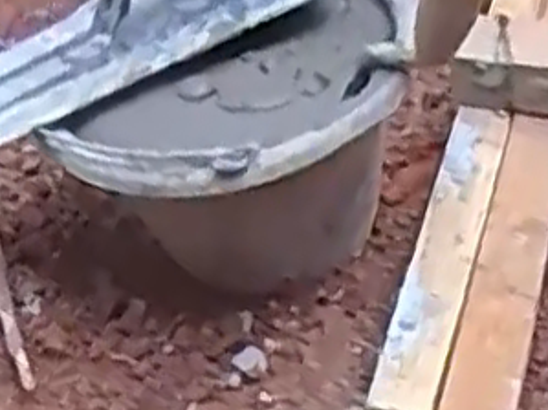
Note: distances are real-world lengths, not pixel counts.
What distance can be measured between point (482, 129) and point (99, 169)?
29.6 centimetres

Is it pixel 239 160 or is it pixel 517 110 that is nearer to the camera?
pixel 239 160

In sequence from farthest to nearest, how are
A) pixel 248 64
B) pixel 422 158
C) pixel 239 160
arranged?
pixel 422 158, pixel 248 64, pixel 239 160

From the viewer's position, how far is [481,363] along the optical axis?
2.309ft

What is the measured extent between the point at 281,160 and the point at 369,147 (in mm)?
128

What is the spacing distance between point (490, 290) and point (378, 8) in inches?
8.56

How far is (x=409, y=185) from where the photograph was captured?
0.929m

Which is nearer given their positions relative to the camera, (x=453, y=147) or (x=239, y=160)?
(x=239, y=160)

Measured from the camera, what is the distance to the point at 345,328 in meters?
0.830

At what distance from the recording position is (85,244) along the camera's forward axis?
3.014 ft

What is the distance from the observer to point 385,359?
2.361 feet

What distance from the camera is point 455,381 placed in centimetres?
70.0

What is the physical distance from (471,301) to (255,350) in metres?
0.160

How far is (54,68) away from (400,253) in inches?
10.81

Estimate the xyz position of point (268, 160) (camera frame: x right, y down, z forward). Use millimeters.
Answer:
(-3, -27, 727)

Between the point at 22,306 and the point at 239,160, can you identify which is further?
the point at 22,306

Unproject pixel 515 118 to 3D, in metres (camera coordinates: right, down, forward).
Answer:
(0.177, -0.063, 0.894)

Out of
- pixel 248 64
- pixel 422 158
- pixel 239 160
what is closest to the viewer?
pixel 239 160

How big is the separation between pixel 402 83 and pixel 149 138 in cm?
16.0

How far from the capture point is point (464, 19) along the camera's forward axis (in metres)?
0.932

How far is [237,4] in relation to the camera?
84.3 cm

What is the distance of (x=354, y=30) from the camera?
0.845 m

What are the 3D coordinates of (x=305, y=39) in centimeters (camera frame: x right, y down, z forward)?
(2.1, -11.2, 82.9)
